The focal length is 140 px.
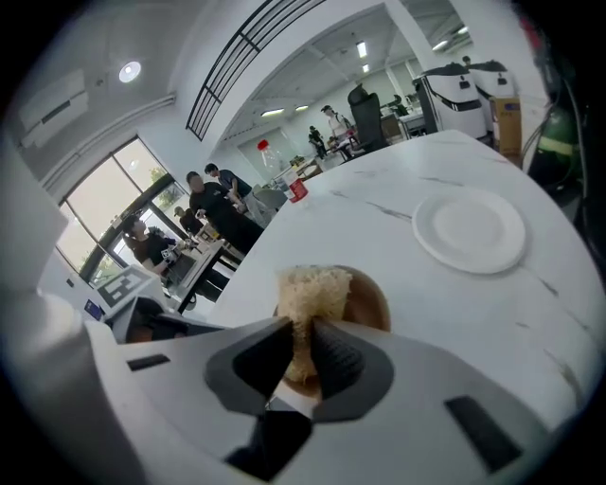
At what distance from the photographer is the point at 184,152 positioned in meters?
2.734

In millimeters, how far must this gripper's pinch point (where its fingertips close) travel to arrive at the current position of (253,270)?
275

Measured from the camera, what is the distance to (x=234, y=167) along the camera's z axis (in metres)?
3.849

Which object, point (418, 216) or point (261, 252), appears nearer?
point (418, 216)

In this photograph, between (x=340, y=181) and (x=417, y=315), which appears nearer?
(x=417, y=315)

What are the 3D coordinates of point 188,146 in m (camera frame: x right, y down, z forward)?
(-3.179, -2.730, 2.793)

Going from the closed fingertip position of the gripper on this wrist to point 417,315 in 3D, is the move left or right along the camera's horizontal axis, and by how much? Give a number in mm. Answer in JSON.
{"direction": "right", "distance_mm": 116}

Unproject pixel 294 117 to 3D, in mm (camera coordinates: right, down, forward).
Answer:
(-433, -5125, 4583)

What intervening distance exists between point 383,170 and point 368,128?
1310mm

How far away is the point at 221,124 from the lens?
2438 millimetres

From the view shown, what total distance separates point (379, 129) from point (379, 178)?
1.221 metres

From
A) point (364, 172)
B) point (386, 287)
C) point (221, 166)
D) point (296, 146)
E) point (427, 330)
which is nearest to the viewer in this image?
point (427, 330)

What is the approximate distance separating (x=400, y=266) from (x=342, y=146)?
178.0cm

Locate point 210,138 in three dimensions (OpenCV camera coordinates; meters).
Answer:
(-2.447, -2.785, 2.794)

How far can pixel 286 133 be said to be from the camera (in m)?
5.021

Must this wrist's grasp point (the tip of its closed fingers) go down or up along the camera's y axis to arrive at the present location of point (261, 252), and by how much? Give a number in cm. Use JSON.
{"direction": "up", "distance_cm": 3.4}

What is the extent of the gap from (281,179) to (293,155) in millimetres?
6080

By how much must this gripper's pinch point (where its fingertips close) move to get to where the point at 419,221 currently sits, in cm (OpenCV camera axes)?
(16.4, -8.7, 5.6)

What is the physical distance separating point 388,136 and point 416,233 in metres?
4.673

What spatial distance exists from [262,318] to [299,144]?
6.649 metres

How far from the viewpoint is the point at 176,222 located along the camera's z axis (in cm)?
289.6

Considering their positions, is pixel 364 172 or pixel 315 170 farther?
pixel 315 170

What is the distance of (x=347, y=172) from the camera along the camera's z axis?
0.451m

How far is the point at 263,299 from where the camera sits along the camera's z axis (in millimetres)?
253

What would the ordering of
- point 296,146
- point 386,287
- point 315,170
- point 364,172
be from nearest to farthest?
point 386,287, point 364,172, point 315,170, point 296,146

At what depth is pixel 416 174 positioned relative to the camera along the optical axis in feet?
0.790

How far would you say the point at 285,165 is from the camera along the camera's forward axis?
35.1cm
